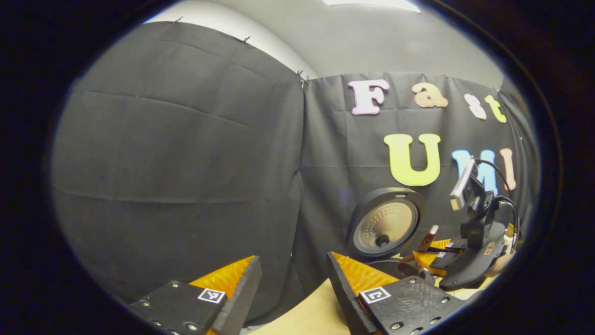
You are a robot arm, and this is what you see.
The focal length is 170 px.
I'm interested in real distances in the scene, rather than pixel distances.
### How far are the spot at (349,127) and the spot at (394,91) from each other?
I'd say 432 mm.

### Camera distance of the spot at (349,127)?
Close to 923 mm.

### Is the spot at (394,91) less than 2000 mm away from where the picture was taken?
Yes.

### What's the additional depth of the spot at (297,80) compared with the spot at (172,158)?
by 668 mm

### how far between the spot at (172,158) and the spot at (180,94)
About 304 mm apart.

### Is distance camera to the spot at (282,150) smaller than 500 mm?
No.

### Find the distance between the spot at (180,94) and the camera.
It's about 476 mm away.

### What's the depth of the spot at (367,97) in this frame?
That's 920 mm.

